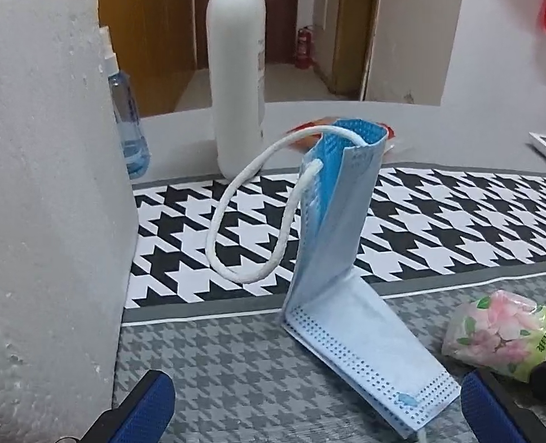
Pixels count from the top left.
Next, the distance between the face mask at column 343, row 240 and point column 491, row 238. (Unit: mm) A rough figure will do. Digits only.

139

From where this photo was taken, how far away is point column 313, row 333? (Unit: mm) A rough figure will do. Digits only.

148

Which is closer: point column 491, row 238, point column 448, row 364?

point column 448, row 364

